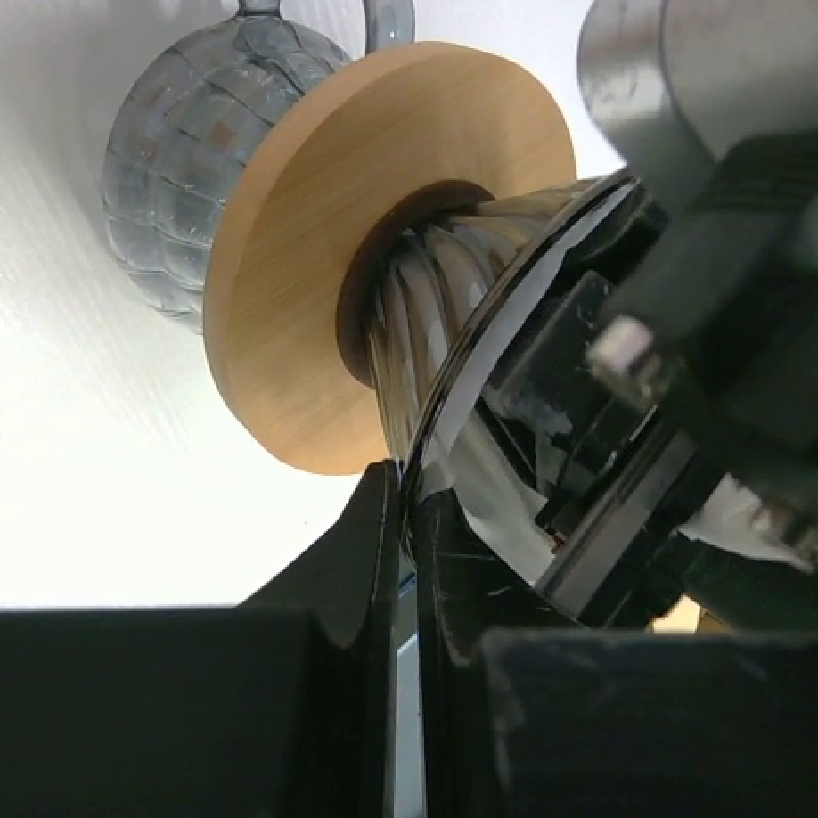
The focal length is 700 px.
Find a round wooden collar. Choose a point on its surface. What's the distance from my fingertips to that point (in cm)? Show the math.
Where the fingertips would meet: at (407, 481), depth ≈ 14.9 cm
Round wooden collar: at (416, 118), depth ≈ 15.9 cm
Forward = object depth - fingertip depth = 15.9 - 14.9 = 1.0 cm
Right of the fingertips ≈ 0.2 cm
Down from the fingertips ≈ -8.2 cm
Total distance = sqrt(forward^2 + right^2 + down^2) = sqrt(1.0^2 + 0.2^2 + (-8.2)^2) = 8.3 cm
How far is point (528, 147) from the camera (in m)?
0.19
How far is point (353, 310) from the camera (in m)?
0.17
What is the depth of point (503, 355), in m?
0.12
